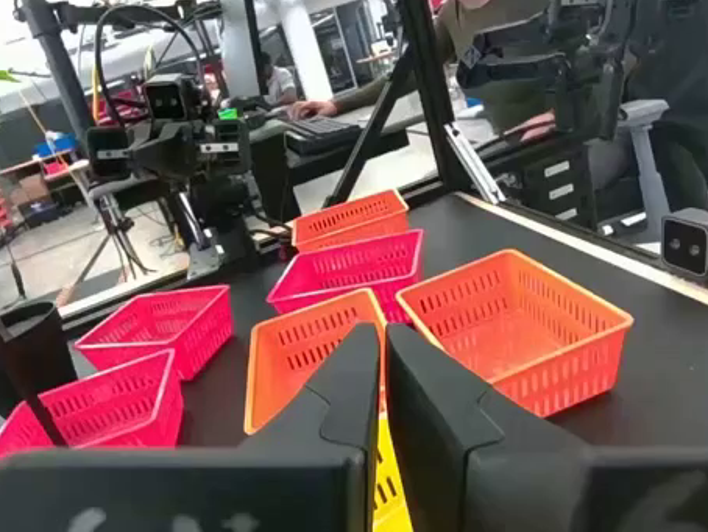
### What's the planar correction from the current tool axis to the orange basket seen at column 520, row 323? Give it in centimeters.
15.9 centimeters right, then 16.1 centimeters down

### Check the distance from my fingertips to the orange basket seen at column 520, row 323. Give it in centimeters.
39.0 centimeters

